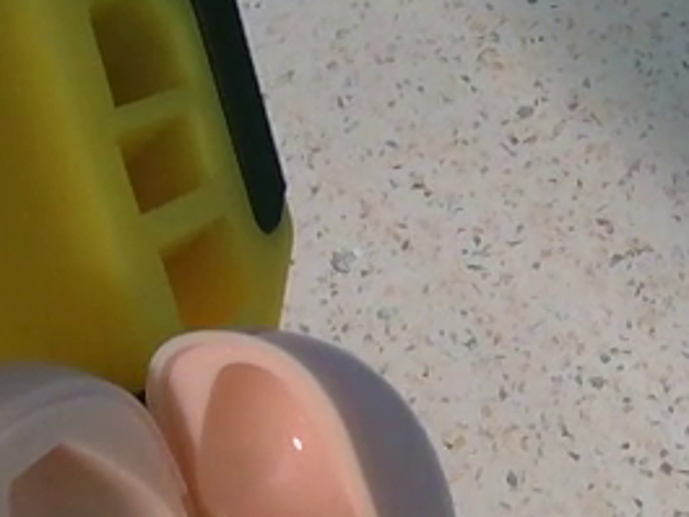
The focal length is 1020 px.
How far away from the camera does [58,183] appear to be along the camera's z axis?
0.092 m

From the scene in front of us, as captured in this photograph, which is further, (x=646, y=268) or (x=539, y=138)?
(x=539, y=138)

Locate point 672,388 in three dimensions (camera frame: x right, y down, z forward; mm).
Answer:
(88, 35, 269)

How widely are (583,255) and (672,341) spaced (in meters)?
0.035

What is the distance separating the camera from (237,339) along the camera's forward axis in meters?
0.079

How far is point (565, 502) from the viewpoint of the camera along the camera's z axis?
0.266m

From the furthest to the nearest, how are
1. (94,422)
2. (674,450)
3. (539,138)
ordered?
1. (539,138)
2. (674,450)
3. (94,422)

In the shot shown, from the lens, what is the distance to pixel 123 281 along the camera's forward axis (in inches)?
3.66

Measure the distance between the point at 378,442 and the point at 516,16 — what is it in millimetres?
261

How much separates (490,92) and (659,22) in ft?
0.182

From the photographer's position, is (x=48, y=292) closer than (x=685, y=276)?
Yes

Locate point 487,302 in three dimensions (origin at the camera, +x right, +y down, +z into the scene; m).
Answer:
(0.041, 0.013, 0.291)

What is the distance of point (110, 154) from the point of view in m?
0.092

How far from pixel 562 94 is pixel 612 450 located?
0.355 ft

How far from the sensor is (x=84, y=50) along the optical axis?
0.091 m

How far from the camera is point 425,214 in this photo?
305 mm

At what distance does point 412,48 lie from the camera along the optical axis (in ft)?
1.066

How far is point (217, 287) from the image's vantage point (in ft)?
0.336

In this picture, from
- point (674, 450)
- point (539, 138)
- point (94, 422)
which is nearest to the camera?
point (94, 422)

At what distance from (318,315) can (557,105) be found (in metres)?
0.096

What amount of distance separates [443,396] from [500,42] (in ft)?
0.371

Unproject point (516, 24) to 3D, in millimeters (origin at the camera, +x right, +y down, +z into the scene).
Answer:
(54, -73, 318)

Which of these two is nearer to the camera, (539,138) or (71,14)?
(71,14)
